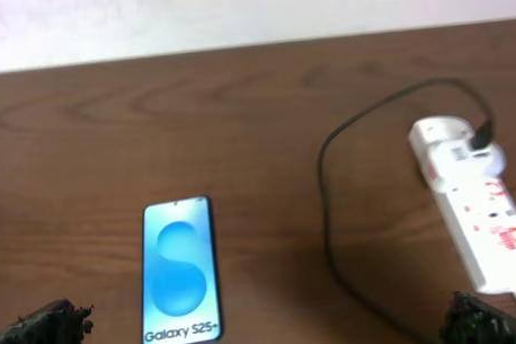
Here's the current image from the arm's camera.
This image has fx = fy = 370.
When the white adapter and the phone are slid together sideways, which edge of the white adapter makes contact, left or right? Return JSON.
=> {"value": "left"}
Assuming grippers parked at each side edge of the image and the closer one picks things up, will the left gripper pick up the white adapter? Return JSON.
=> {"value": "no"}
